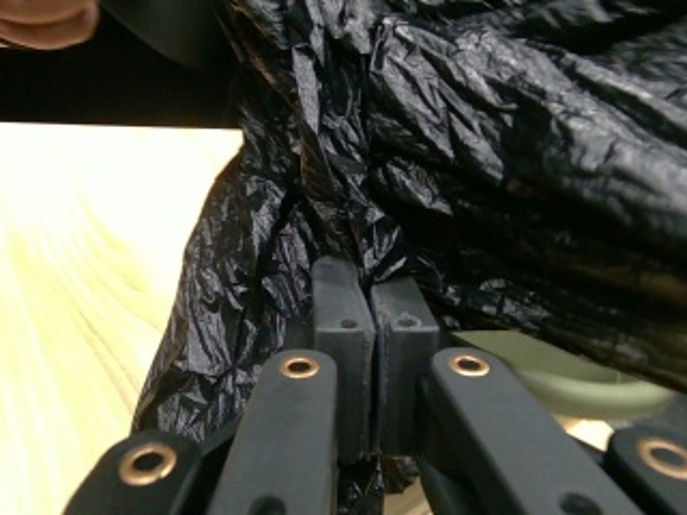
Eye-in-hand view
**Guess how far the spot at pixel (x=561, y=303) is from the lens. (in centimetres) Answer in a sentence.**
The distance between the lens and the spot at pixel (x=561, y=303) is 9.4 centimetres.

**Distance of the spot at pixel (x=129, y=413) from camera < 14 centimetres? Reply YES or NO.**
NO

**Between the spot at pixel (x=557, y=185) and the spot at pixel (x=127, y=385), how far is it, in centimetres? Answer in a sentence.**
The Euclidean distance from the spot at pixel (x=127, y=385) to the spot at pixel (x=557, y=185) measures 29.7 centimetres.

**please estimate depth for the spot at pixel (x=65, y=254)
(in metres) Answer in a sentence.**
In camera coordinates, the spot at pixel (x=65, y=254) has a depth of 0.363 metres.

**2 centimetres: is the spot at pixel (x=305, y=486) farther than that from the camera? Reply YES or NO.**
YES

